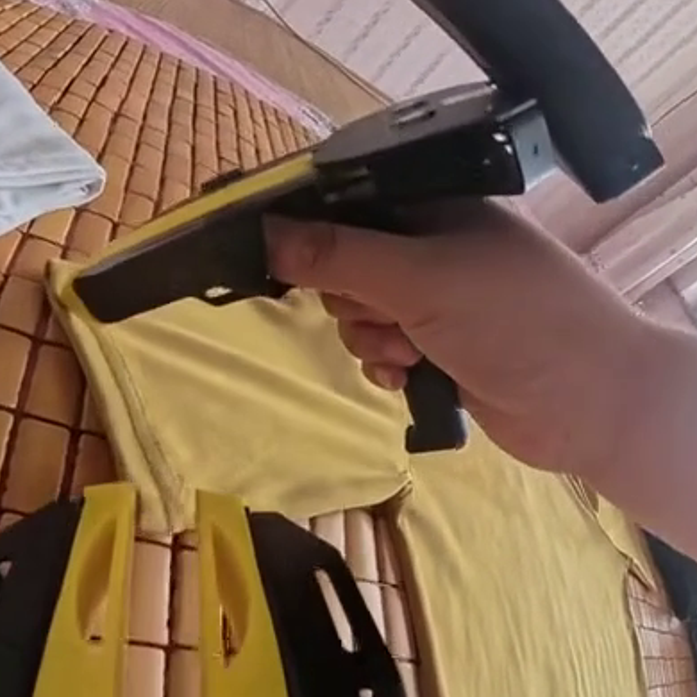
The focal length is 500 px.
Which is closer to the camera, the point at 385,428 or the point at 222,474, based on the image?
the point at 222,474

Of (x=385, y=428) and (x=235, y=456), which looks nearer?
(x=235, y=456)

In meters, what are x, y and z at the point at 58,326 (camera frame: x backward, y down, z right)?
(-0.198, -0.015, -0.124)

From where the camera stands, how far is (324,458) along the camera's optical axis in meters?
0.27

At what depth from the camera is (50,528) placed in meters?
0.08

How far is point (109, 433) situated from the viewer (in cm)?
18.0

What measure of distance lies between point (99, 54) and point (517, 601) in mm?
618

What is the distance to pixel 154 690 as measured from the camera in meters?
0.13

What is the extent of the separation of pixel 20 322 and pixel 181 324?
0.288 feet

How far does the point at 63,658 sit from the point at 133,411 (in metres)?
0.15

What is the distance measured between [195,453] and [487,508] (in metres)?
0.26

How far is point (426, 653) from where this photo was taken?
0.24m

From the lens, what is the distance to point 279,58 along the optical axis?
1.02 meters

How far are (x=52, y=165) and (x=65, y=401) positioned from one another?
0.504ft

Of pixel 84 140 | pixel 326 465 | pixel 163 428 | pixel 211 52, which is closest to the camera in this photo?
pixel 163 428

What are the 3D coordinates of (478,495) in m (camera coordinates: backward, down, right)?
(-0.378, 0.105, 0.102)

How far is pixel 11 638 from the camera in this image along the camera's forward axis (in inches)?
2.21

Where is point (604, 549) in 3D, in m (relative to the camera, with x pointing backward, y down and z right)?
(-0.568, 0.216, 0.329)

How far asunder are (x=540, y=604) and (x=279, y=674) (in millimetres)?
373

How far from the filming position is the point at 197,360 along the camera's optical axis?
0.25 metres

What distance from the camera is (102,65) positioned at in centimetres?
43.1

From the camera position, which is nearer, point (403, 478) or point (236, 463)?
point (236, 463)

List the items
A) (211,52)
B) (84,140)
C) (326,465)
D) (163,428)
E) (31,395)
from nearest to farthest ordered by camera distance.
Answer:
(31,395) < (163,428) < (326,465) < (84,140) < (211,52)
